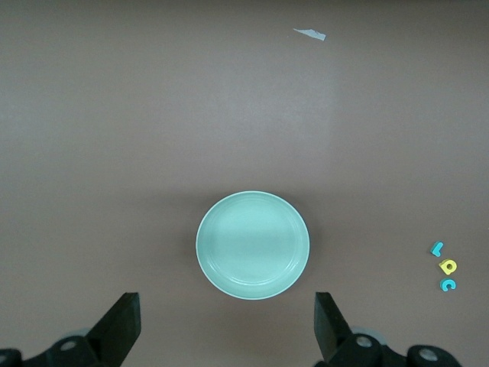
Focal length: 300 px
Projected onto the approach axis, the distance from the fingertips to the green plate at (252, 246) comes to 0.37 m.
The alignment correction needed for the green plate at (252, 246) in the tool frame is 0.02 m to the right and 0.08 m down.
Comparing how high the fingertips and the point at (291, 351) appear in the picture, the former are higher.
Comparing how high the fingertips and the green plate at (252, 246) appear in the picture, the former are lower.
